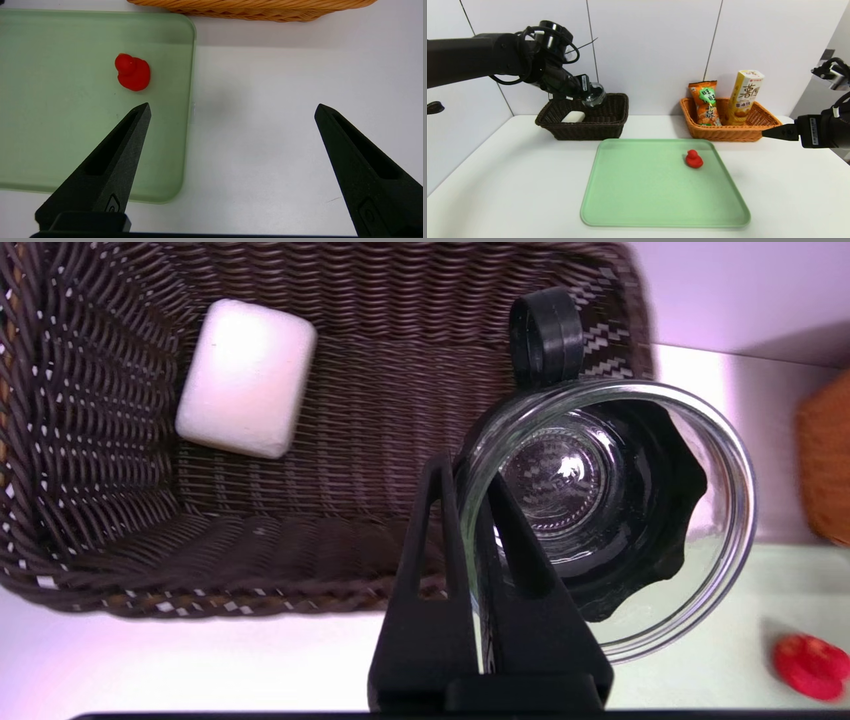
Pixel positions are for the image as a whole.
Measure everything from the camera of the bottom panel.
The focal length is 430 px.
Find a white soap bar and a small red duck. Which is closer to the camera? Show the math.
White soap bar: pixel (246, 378), depth ≈ 24.2 cm
Small red duck: pixel (809, 666), depth ≈ 31.7 cm
Comparison: 24.2 < 31.7
Answer: white soap bar
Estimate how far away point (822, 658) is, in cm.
31.1
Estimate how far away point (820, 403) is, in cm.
35.9
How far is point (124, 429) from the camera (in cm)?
22.0
